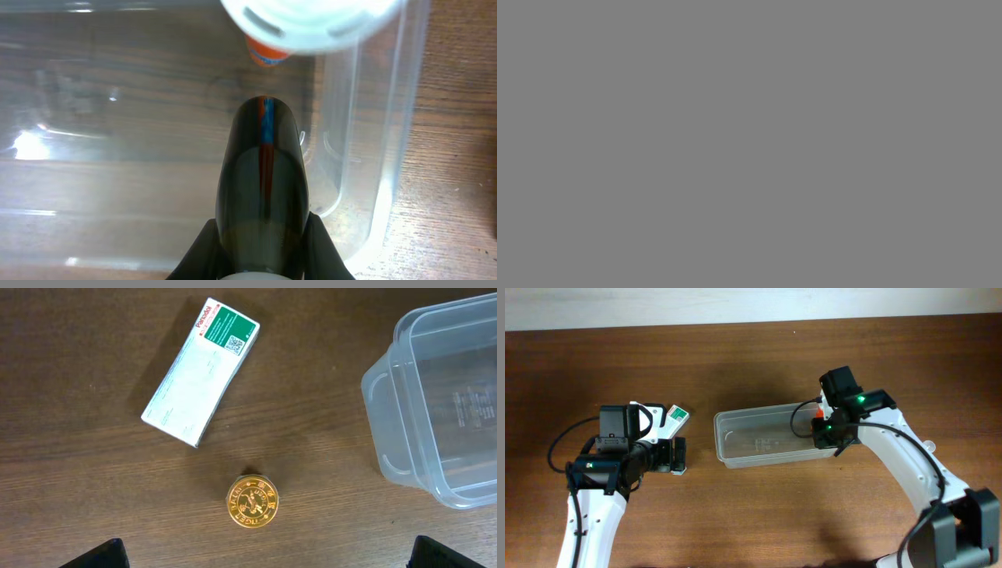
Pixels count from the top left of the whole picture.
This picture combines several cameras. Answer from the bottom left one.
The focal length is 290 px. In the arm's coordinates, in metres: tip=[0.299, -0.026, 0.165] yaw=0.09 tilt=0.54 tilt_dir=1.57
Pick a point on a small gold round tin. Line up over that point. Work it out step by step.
Small gold round tin: pixel (252, 501)
Going straight down, the gripper lands at: (261, 509)
Gap right in the picture ~ -0.007 m
Gap up in the picture ~ 0.006 m
Picture right, in the arm's axes = (cos(yaw), sin(yaw)) = (cos(0.09), sin(0.09)) = (0.996, 0.090)
Picture up, in the arm's axes = (-sin(yaw), cos(yaw)) = (-0.090, 0.996)
Move = gap right * picture right + gap up * picture up = -0.007 * (0.996, 0.090) + 0.006 * (-0.090, 0.996) = (-0.008, 0.005) m
Target = tip + move = (0.299, -0.026) + (-0.008, 0.005) = (0.291, -0.021) m
Distance to move = sqrt((-0.008)**2 + 0.005**2) = 0.009 m
Lined up before moving (within 0.02 m)? 0.009 < 0.02, so yes
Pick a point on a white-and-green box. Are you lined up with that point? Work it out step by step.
White-and-green box: pixel (201, 370)
Going straight down, the gripper lands at: (261, 509)
Gap right in the picture ~ -0.052 m
Gap up in the picture ~ 0.112 m
Picture right, in the arm's axes = (cos(yaw), sin(yaw)) = (cos(0.09), sin(0.09)) = (0.996, 0.090)
Picture up, in the arm's axes = (-sin(yaw), cos(yaw)) = (-0.090, 0.996)
Move = gap right * picture right + gap up * picture up = -0.052 * (0.996, 0.090) + 0.112 * (-0.090, 0.996) = (-0.062, 0.107) m
Target = tip + move = (0.299, -0.026) + (-0.062, 0.107) = (0.237, 0.081) m
Distance to move = sqrt((-0.062)**2 + 0.107**2) = 0.124 m
Lined up (within 0.02 m)? 0.124 >= 0.02, so no
